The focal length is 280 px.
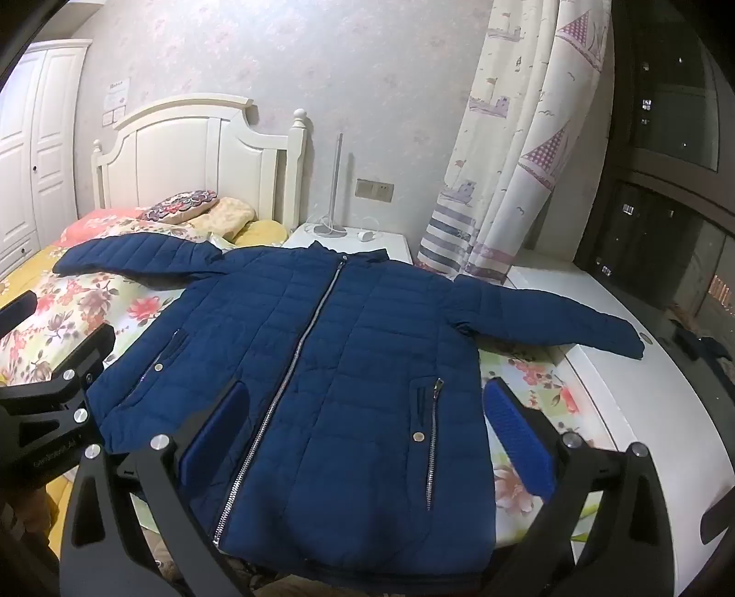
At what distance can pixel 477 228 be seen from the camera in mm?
836

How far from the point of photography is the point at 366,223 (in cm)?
137.0

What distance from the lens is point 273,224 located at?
4.112ft

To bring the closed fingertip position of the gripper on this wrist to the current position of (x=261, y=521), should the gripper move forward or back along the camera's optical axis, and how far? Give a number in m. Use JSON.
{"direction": "forward", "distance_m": 0.045}

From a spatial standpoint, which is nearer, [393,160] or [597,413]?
[597,413]

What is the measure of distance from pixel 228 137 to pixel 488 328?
1.381 metres

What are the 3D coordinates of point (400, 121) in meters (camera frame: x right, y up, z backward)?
(0.151, 0.821, -1.098)

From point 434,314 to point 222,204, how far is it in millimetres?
1148

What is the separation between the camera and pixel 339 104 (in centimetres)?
106.1

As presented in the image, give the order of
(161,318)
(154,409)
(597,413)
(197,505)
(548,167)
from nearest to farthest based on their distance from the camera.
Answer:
(197,505) < (154,409) < (597,413) < (161,318) < (548,167)

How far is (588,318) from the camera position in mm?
455

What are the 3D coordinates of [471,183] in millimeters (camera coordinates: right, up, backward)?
(383, 438, -932)

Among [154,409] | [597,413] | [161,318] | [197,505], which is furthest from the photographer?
[161,318]

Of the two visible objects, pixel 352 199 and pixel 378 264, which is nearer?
pixel 378 264

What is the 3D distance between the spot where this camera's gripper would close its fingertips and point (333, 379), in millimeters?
223

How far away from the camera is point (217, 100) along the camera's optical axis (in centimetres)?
97.3

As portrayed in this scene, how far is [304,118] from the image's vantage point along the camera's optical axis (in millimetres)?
1073

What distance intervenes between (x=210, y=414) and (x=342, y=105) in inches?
53.47

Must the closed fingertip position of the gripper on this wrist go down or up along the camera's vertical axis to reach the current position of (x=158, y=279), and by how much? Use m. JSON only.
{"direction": "up", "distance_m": 0.083}

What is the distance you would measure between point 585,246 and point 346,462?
3.444 feet

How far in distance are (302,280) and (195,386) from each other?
32.1 centimetres

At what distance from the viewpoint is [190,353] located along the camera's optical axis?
33.5cm

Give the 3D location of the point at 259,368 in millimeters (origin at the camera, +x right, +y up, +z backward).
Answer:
(-137, -85, -336)

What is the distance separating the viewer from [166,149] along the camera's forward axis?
1.099 m

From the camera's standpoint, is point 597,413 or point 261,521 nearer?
point 261,521

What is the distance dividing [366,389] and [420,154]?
1.180 m

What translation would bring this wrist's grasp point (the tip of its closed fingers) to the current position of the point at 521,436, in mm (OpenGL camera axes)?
(50, -8, 53)
